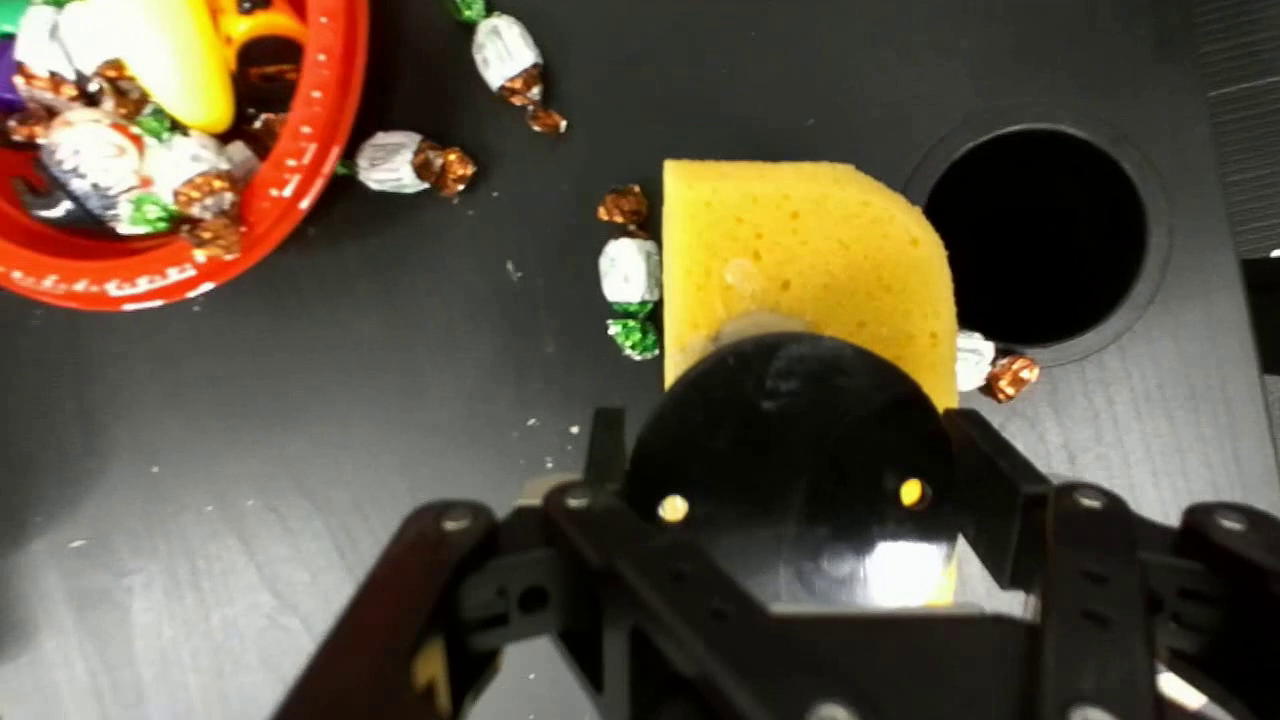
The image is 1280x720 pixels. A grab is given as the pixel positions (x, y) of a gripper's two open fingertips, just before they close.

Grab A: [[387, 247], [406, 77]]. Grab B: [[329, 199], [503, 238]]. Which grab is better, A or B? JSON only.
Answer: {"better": "A", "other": "slips"}

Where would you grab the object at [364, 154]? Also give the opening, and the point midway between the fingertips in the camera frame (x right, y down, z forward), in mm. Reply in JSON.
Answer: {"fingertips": [[336, 153], [513, 190]], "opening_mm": 67, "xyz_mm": [-79, -68, 263]}

